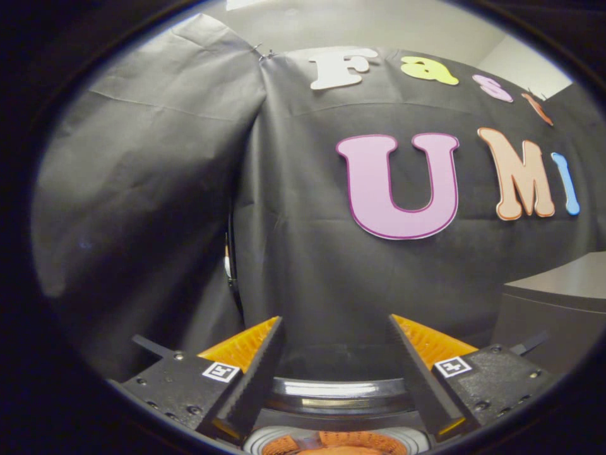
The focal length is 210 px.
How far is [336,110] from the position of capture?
19.00 inches

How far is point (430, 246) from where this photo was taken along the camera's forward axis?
15.30 inches

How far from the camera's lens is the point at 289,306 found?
43.9 centimetres

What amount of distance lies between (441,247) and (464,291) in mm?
144

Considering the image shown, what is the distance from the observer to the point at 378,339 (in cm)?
40.2

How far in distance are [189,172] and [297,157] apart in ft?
0.888

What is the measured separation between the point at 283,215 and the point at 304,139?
0.234 m

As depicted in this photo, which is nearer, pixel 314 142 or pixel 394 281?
pixel 394 281

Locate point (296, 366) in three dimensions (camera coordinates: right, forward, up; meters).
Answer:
(-0.038, 0.430, -0.418)

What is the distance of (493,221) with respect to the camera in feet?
1.100

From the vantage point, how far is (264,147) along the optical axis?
47.0cm

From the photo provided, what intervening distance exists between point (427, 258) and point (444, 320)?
0.626 feet

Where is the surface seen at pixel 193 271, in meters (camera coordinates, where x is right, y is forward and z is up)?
(-0.213, 0.349, -0.091)

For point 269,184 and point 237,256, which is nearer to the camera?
point 237,256

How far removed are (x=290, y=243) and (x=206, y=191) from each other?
223 mm

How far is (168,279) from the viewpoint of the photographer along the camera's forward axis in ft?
0.958

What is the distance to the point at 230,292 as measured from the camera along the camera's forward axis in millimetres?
409

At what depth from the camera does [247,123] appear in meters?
0.444

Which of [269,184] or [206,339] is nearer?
[206,339]

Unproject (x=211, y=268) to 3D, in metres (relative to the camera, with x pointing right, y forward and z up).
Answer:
(-0.194, 0.398, -0.095)

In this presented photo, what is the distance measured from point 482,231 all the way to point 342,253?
34.5 cm
